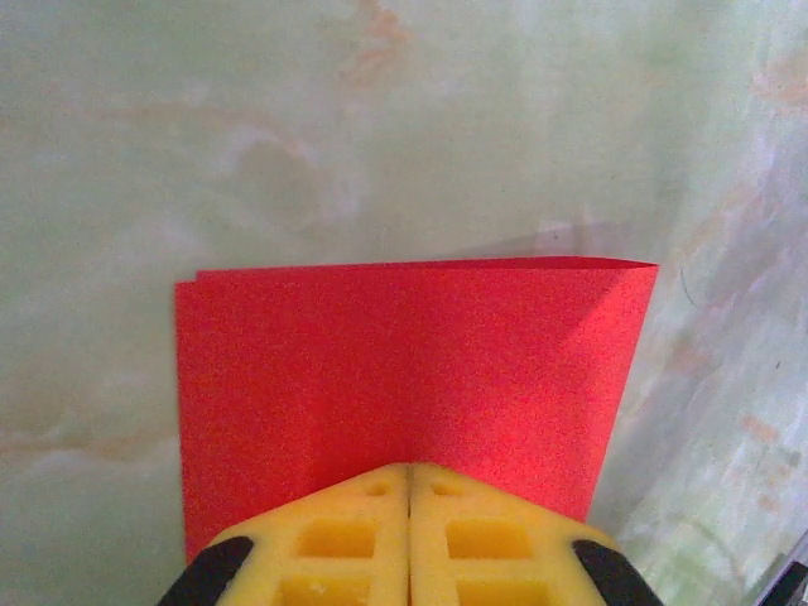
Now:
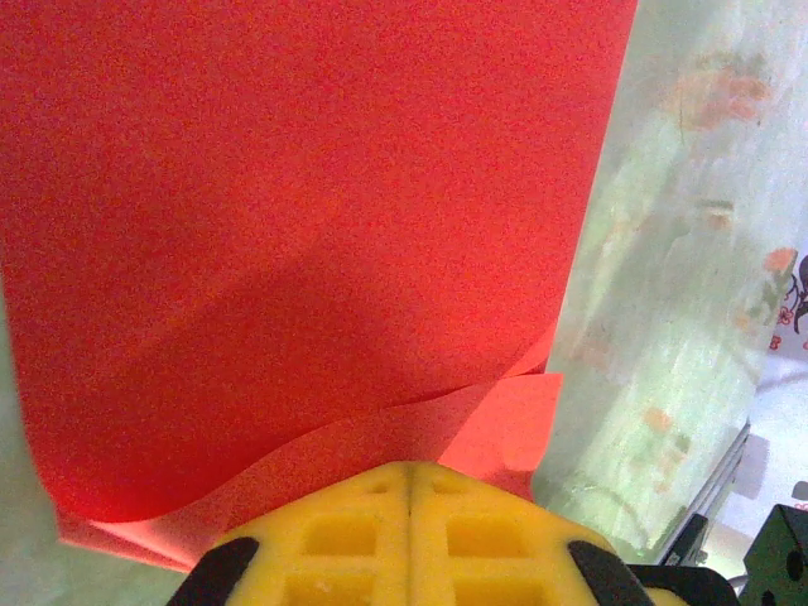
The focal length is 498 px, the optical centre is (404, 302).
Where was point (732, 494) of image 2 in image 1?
out of view
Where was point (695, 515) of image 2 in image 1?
[795, 563]
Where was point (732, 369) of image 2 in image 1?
out of view
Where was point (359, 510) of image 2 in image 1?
moved
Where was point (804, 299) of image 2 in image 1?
out of view
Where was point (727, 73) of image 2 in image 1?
[756, 204]
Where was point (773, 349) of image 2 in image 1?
out of view
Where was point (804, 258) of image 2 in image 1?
out of view
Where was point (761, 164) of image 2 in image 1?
out of view
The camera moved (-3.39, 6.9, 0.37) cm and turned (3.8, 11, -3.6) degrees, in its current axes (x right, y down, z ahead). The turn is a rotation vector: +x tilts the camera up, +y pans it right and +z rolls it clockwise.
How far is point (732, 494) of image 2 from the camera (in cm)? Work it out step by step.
In image 1: out of view, so can't triangulate
Depth ≈ 60.9 cm
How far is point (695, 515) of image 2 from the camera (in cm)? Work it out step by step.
In image 1: (795, 563)
Lens distortion: small
Without the rotation = (795, 563) rotated by (-3.8, -11, 3.6) degrees = (654, 592)
Disparity in y = 592 − 515 = 77 px
Pixels from centre = 592 − 302 = 290 px
Depth = (focal length × move down − pixels from centre × move ahead) ÷ disparity = (498 × 6.9 − 290 × 0.37) ÷ 77 = (3436.2 − 107.3) ÷ 77 = 3328.9 ÷ 77 = 43.2 cm
